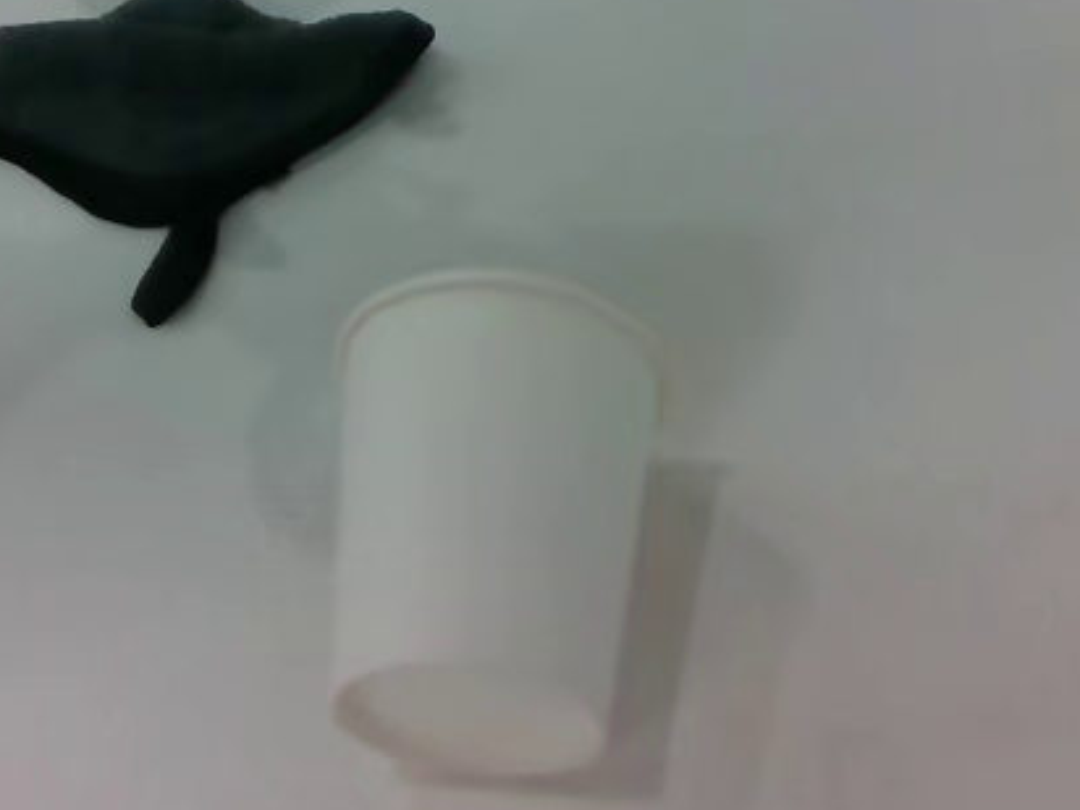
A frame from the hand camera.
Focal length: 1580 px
object width the cup located at 488,528 (inches): 2.4
deeper object, the cup located at 488,528 vs the rag located at 179,106: rag
longest extent of the cup located at 488,528 (inches): 4.0
